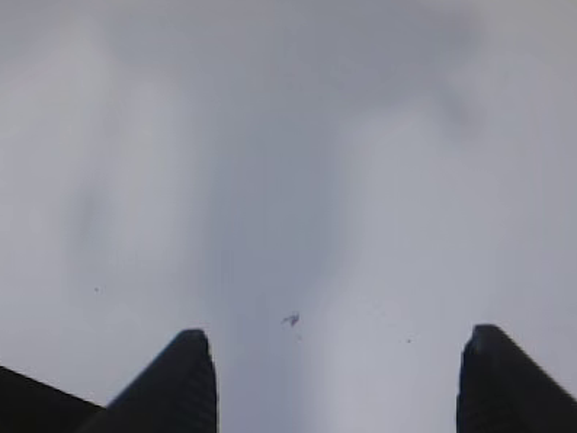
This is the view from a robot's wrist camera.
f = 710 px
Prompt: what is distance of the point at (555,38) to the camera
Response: approx. 330 millimetres

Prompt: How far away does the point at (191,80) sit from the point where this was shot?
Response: approx. 343 millimetres

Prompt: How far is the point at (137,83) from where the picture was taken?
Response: approx. 345 millimetres

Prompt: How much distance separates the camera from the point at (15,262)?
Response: approx. 353 millimetres

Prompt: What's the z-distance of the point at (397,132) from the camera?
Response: approx. 337 millimetres

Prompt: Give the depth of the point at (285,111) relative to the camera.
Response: approx. 341 millimetres

